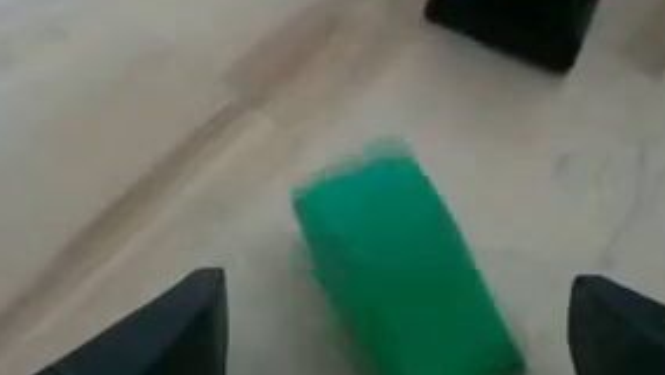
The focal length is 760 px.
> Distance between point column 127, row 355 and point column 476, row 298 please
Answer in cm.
They're about 5.5 centimeters apart.
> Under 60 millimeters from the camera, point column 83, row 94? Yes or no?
no
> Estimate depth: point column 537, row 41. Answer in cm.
Maybe 15.8 centimeters.
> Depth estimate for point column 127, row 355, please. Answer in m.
Maybe 0.079 meters.
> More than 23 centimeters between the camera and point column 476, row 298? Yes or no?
no
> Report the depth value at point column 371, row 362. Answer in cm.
It's 11.5 centimeters away.
